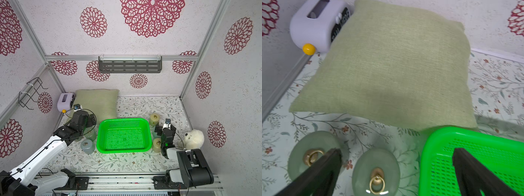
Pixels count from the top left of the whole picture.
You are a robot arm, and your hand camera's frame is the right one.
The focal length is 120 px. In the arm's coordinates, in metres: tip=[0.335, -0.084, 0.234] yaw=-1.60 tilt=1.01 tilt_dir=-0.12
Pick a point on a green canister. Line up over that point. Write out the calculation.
Green canister: at (375, 172)
Spot straight below the gripper: (390, 159)
Offset right in the image ≈ -0.023 m
Offset up in the image ≈ -0.017 m
Image right, in the arm's axes = (cos(yaw), sin(yaw)) = (cos(-1.60), sin(-1.60)) = (-0.029, -1.000)
Image up, in the arm's axes = (-sin(yaw), cos(yaw)) = (1.000, -0.029)
Move = offset right × image right + offset up × image up = -0.023 × (-0.029, -1.000) + (-0.017) × (1.000, -0.029) = (-0.016, 0.023) m
Goal = tip + move = (0.335, -0.084) + (-0.016, 0.023) = (0.319, -0.061) m
Length of the move = √((-0.016)² + 0.023²) = 0.028 m
Lined up already (within 0.02 m)? 0.028 ≥ 0.02, so no
